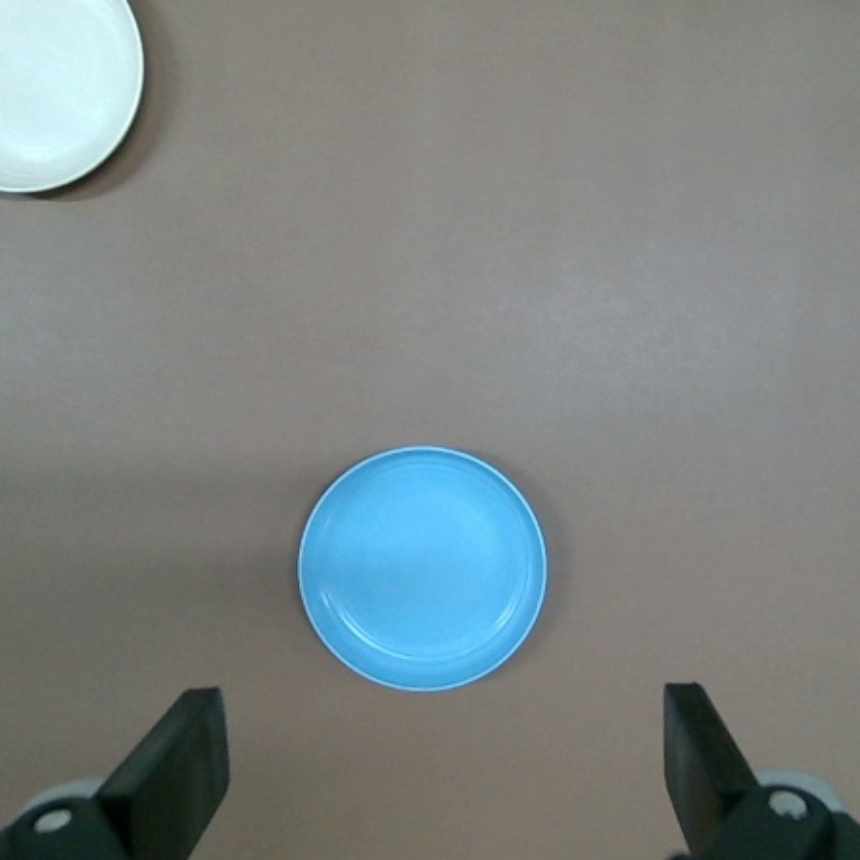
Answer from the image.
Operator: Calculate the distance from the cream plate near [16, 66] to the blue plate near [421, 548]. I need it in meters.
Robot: They're about 0.506 meters apart.
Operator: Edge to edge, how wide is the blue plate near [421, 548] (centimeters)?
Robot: 19.7 centimeters, roughly.
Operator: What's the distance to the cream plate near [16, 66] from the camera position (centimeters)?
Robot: Its depth is about 59.0 centimeters.
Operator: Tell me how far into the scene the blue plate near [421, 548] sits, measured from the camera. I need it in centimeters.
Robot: Roughly 60.8 centimeters from the viewpoint.
